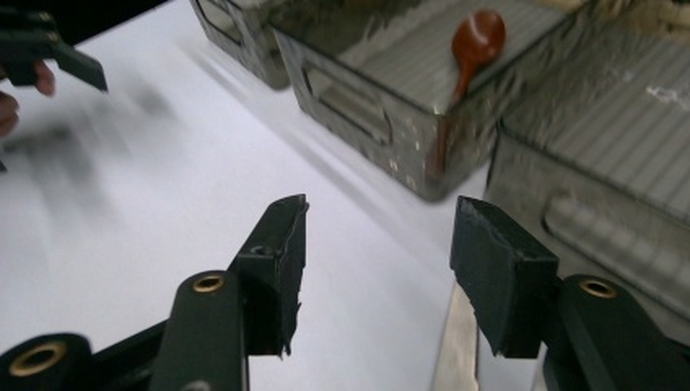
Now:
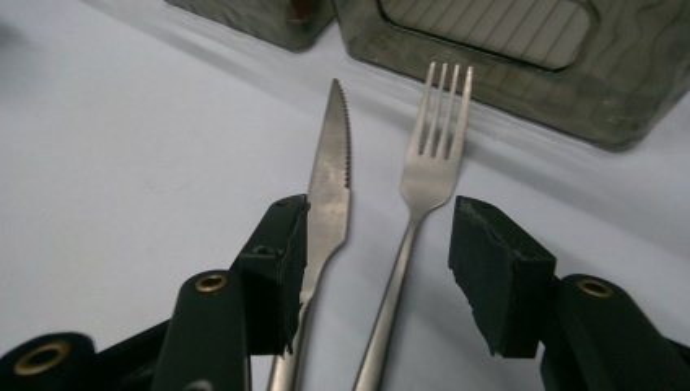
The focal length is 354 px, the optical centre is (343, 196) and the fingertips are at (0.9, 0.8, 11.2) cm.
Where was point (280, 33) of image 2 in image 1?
[417, 182]
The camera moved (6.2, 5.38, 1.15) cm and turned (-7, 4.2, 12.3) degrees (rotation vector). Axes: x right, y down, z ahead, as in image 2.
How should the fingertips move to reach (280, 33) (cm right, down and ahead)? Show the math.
Same point in image 1: (417, 182)
Lens distortion: small
With the camera's turn undone = (417, 182) rotated by (7, -4.2, -12.3) degrees = (382, 126)
Parallax in x = 382 − 280 = 102 px
Pixels from centre = 382 − 343 = 39 px
Depth = (focal length × move right − pixels from centre × move ahead) / parallax = (354 × 6.2 − 39 × 1.15) / 102 = (2194.8 − 44.85) / 102 = 2149.95 / 102 = 21.1 cm
Right of the camera = (x − centre x) × depth / focal length = (280 − 343) × 21.1 / 354 = -3.8 cm
Down from the camera = (y − centre y) × depth / focal length = (33 − 196) × 21.1 / 354 = -9.7 cm
Offset = (right, down, depth) − fingertips = (-3.8, -9.7, 21.1) − (0.9, 0.8, 11.2) = (-4.7, -10.5, 9.9) cm
If I closed now, would that point be between the fingertips? no
